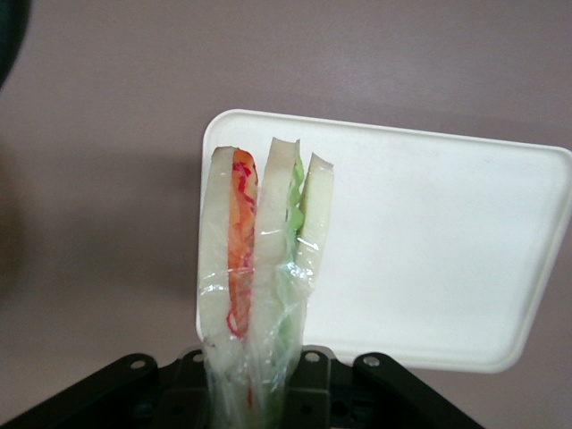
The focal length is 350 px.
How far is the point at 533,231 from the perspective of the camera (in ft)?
1.243

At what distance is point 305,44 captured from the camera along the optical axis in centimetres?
32.3

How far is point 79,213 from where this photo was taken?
36.4cm

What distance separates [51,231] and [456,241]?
0.440 meters

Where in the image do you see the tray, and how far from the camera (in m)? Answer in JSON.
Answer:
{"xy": [429, 251], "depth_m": 0.383}

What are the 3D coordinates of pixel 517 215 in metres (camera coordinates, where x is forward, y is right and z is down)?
(0.374, 0.248, -0.004)

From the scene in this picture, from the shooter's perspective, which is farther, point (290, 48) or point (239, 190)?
point (290, 48)

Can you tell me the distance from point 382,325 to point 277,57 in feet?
1.030

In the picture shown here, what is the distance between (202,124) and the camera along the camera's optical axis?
0.341 m

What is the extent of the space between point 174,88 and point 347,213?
213 mm

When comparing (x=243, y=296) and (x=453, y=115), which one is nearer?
(x=243, y=296)

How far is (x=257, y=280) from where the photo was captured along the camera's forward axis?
0.118m

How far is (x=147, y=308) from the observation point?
397 millimetres

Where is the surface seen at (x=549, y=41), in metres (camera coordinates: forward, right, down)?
(0.327, 0.246, -0.168)

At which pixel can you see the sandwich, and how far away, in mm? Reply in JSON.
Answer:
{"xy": [260, 269], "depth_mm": 119}

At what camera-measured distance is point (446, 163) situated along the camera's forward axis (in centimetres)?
35.6

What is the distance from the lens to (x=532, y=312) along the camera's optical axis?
0.408 m

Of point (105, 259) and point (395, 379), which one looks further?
point (105, 259)

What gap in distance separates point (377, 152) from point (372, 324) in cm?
20.0
